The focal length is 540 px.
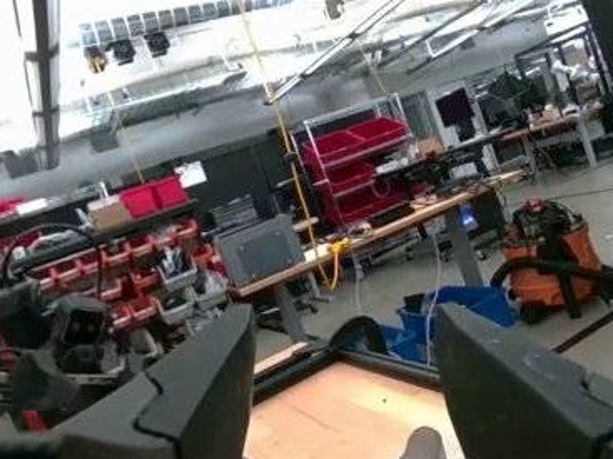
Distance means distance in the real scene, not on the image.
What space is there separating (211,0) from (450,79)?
8.959ft

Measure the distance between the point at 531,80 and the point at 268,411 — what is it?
5.900 meters

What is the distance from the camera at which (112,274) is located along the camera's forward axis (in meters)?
2.283

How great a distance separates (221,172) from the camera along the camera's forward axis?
17.697ft

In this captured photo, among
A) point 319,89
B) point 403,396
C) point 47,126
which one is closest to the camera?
point 403,396

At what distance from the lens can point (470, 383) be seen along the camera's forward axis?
0.294 feet

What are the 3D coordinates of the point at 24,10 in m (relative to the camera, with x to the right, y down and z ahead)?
(-1.662, -1.286, 3.128)

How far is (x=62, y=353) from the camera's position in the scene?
1.919 feet

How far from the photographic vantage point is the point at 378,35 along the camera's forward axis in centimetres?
565.3

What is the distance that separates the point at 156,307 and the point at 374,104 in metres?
4.132

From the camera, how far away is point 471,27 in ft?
19.227

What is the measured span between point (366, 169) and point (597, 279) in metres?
3.202

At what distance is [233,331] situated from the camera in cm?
8.9

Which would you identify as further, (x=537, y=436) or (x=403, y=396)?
(x=403, y=396)

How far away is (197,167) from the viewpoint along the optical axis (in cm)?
535.5

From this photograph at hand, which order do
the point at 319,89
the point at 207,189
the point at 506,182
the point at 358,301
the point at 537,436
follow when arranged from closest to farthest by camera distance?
the point at 537,436 → the point at 506,182 → the point at 358,301 → the point at 207,189 → the point at 319,89

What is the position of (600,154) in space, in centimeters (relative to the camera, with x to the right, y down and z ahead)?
(326.5, -83.5, 606.2)

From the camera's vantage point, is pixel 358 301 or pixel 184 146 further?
pixel 184 146

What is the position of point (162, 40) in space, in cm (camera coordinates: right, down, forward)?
(-131.1, -171.6, 489.2)

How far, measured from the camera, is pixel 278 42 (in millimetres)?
5450

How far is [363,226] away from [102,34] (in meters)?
2.918

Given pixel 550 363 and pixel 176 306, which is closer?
pixel 550 363

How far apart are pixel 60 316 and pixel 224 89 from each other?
5131 millimetres
